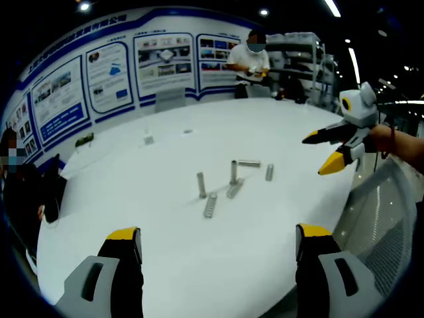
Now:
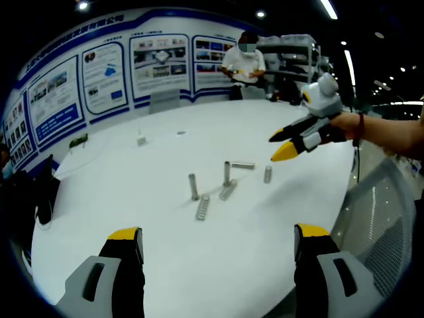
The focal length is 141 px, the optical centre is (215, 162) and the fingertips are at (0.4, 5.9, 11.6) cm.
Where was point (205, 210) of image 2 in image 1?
[212, 208]
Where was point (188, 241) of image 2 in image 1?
[195, 238]
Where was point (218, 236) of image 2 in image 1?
[225, 233]
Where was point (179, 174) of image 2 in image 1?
[186, 173]
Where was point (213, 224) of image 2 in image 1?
[220, 222]
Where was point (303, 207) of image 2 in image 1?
[306, 206]
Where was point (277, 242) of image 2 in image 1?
[281, 240]
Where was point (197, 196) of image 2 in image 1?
[204, 194]
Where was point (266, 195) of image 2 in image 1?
[271, 193]
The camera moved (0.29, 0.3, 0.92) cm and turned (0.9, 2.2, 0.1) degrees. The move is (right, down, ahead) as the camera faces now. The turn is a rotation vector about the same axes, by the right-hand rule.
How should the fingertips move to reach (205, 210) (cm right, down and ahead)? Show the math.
In image 1: (212, 208)
Lens distortion: small
Corrected for the turn = (212, 208) rotated by (-0.9, -2.2, -0.1) degrees = (207, 211)
Shift in x = 207 - 205 = 2 px, too small to triangulate
Estimated depth ≈ 24.8 cm
Right of the camera ≈ -1.9 cm
Down from the camera ≈ 8.9 cm
Offset = (right, down, depth) - fingertips = (-1.9, 8.9, 24.8) - (0.4, 5.9, 11.6) = (-2.3, 3.0, 13.2) cm
Would closing now pinch that exact spot? no
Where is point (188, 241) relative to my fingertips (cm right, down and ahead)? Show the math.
In image 1: (195, 238)
Lens distortion: too large to triangulate
Estimated depth ≈ 19.6 cm
Right of the camera ≈ -4.3 cm
Down from the camera ≈ 12.6 cm
Offset = (right, down, depth) - fingertips = (-4.3, 12.6, 19.6) - (0.4, 5.9, 11.6) = (-4.7, 6.7, 8.0) cm
Would closing now pinch that exact spot? no
